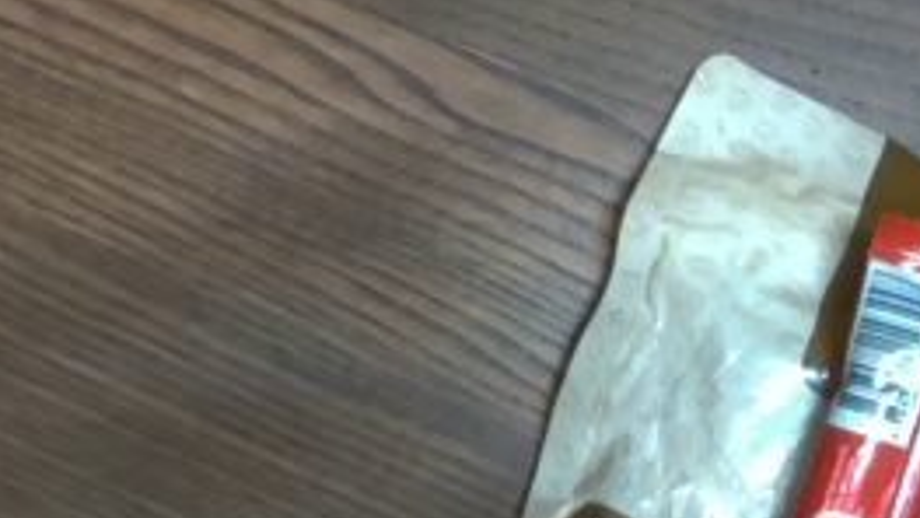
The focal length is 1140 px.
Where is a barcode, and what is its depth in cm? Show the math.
Pixel: (907, 299)
Edge pixels: (870, 435), (911, 275)
Apparent span = √((911 − 870)² + (435 − 275)²) = 165 px
Real span ≈ 3.1 cm
Depth = focal length × real span / apparent span = 1140 × 3.1 / 165 = 21.4 cm
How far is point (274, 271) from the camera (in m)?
0.26
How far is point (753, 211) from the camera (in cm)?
24.1
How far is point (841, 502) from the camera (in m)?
0.21
